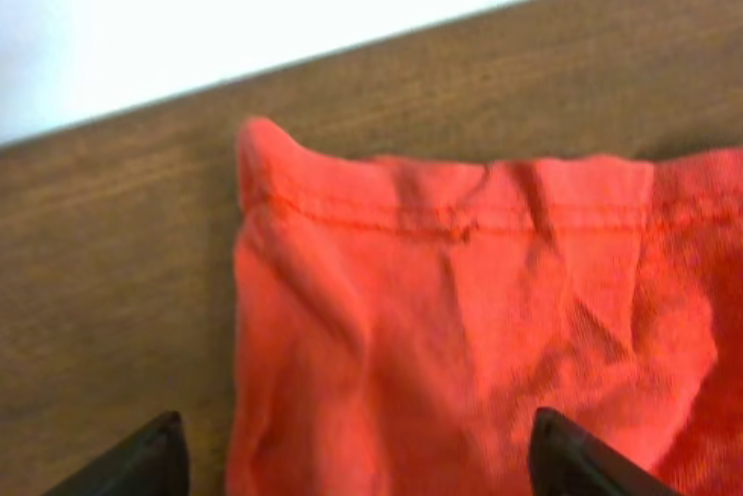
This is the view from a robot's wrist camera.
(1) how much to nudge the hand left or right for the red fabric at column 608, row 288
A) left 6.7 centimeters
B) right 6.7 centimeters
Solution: B
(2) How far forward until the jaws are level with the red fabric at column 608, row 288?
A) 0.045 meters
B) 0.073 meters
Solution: A
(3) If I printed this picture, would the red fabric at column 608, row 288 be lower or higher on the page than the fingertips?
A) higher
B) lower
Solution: A
